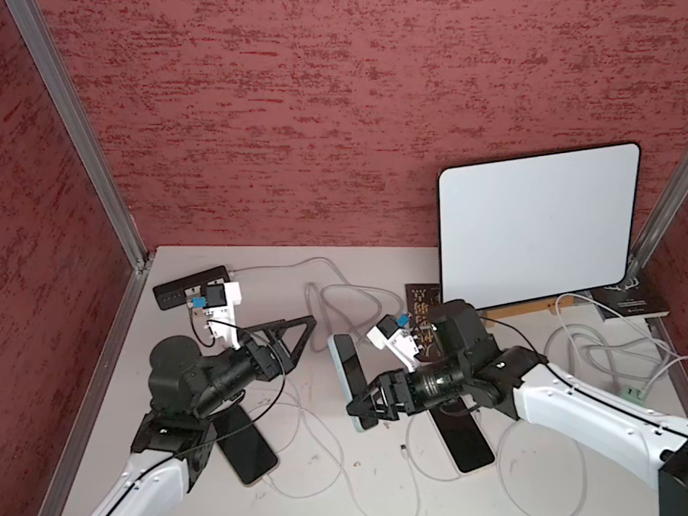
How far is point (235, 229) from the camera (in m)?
1.218
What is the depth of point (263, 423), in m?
0.964
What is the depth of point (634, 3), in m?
0.839
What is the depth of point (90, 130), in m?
1.008
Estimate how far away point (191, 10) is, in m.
0.846
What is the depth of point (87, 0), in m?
0.839
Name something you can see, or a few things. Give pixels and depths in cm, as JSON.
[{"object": "small black booklet", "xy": [637, 297], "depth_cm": 115.1}]
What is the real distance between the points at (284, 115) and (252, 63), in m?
0.108
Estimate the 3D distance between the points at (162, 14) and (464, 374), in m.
0.754
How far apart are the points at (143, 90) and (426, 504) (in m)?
0.891
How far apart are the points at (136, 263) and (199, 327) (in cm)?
67.0
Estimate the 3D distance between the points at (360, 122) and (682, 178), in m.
0.669
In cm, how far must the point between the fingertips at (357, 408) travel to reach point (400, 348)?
11.3
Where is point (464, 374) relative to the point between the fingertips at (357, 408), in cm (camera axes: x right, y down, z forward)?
14.0, -6.4, -10.7
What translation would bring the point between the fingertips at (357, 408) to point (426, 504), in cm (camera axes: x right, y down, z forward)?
11.5, 18.0, 9.6
